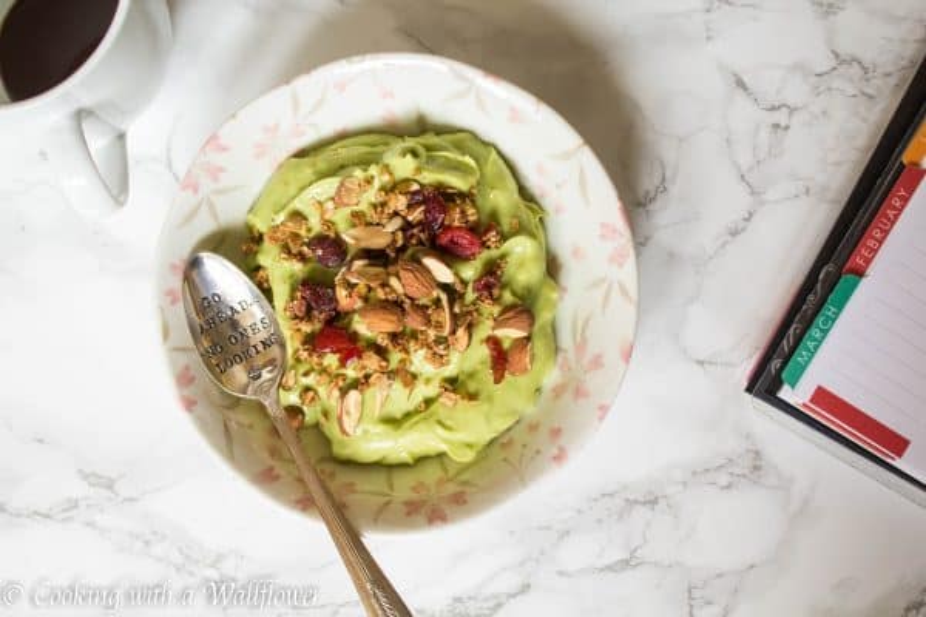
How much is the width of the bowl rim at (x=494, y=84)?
17.1 centimeters

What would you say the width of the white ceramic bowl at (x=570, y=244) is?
17.2 centimeters

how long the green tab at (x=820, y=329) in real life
4.7 centimeters

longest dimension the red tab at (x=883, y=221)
4.6 centimeters

